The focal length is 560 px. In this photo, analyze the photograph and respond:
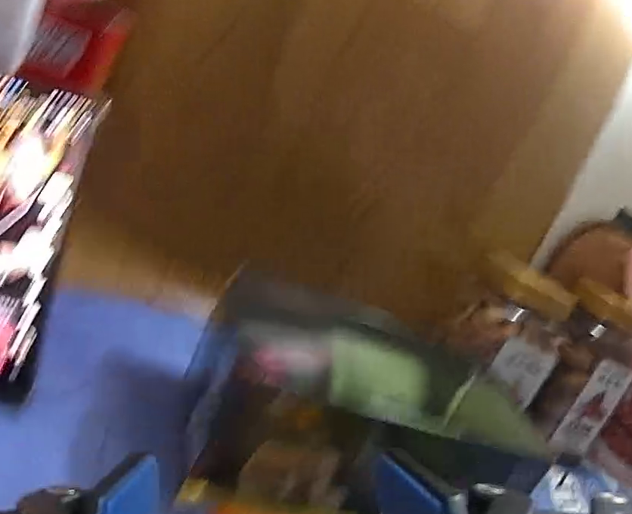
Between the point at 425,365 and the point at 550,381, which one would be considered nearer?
the point at 425,365

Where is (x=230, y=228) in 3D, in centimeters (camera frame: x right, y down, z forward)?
(-6.8, -2.3, 44.8)

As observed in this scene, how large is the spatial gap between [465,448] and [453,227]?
261mm

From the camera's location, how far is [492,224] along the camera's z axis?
1.666ft

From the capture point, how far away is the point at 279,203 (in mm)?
451

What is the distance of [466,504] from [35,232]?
0.236m

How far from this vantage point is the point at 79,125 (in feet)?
0.843

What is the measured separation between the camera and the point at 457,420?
30.4 centimetres

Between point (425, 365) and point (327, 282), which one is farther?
point (327, 282)

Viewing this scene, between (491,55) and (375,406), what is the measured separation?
1.034 feet

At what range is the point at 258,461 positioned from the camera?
25.1cm

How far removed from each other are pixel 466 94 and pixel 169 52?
0.776 feet

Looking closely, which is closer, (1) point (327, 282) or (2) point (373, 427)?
(2) point (373, 427)

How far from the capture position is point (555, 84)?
1.496 ft

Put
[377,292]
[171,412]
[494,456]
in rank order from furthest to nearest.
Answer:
[377,292] → [171,412] → [494,456]

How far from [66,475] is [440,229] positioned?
1.223ft

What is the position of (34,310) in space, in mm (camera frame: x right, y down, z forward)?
(-140, 24, 255)

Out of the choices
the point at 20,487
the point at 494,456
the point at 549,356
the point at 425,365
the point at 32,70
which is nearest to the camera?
the point at 20,487

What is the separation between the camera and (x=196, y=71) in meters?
0.394

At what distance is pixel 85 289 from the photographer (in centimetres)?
39.8

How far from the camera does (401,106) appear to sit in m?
0.438

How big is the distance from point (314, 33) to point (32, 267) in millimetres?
265

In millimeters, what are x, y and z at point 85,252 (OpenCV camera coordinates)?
(-178, -6, 412)
